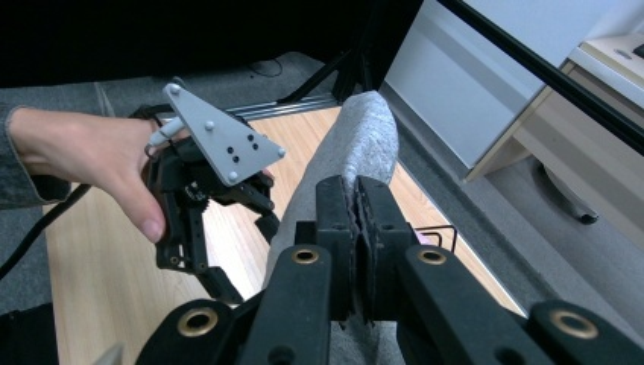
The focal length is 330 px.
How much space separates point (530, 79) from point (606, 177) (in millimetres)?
440

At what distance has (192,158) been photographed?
0.233m

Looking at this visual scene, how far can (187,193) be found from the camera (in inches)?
9.81

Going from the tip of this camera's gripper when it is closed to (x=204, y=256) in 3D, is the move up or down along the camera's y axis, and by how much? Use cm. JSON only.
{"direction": "down", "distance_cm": 5.0}

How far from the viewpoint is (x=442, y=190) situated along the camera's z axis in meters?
1.551

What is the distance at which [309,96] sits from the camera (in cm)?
180.6

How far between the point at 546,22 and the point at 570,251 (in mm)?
999

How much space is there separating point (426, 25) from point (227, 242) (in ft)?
5.022

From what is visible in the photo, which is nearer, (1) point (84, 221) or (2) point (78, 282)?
(2) point (78, 282)

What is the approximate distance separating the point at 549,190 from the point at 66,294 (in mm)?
2023

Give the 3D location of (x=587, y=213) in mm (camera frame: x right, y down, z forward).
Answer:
(1310, 155, 1614)

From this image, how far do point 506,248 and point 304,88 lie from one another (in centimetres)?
118.3

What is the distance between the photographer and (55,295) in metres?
0.391

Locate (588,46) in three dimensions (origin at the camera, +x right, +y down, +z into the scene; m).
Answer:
(0.906, -0.460, 1.110)

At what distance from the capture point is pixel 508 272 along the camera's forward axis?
1333 mm

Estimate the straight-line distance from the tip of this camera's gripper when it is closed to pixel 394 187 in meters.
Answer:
0.548

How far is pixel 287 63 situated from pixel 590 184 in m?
1.569

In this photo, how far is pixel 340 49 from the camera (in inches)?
71.07

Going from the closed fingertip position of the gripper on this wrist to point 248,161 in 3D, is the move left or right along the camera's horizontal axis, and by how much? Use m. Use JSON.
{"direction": "left", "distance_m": 0.061}

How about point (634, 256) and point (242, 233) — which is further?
point (634, 256)

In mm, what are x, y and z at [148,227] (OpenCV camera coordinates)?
(-123, 32, 234)

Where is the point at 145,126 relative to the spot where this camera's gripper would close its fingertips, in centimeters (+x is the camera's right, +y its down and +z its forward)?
(-14.5, -4.9, 14.1)

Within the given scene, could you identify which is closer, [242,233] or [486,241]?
[242,233]

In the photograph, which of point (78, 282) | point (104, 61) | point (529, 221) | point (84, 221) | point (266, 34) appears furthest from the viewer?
point (266, 34)

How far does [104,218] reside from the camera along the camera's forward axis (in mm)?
464

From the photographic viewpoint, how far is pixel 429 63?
5.352 ft

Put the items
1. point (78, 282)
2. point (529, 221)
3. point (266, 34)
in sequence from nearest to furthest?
point (78, 282)
point (529, 221)
point (266, 34)
